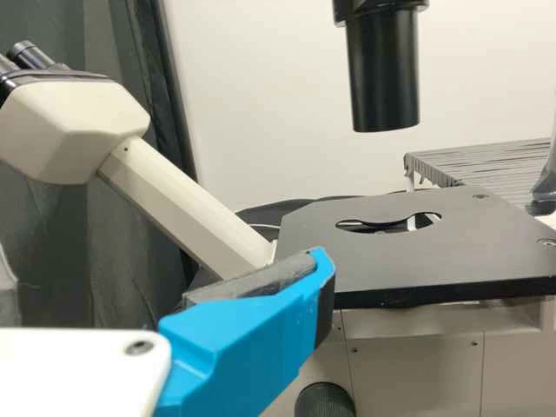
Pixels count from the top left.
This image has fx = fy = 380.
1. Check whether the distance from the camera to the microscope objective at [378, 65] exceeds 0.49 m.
No
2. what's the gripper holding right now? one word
nothing
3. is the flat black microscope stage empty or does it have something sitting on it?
the stage looks empty, with just an open cutout in it.
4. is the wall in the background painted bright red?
no, it's off-white
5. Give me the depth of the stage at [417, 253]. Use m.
0.244 m
